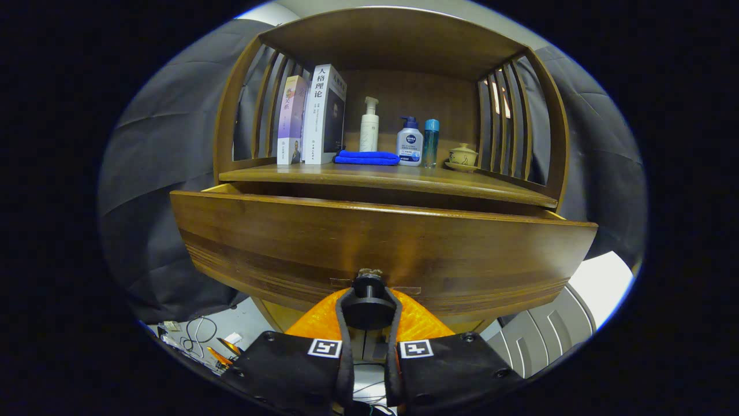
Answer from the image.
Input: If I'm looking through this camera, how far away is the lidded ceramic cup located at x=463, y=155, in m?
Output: 0.405 m
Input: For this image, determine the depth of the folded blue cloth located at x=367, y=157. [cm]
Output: 37.7 cm
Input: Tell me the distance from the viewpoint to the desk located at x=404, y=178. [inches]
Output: 8.4 in
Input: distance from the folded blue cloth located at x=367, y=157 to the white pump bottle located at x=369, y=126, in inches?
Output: 4.2 in
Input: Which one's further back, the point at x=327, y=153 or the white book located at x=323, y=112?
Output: the point at x=327, y=153
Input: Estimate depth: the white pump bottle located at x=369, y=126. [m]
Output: 0.402 m
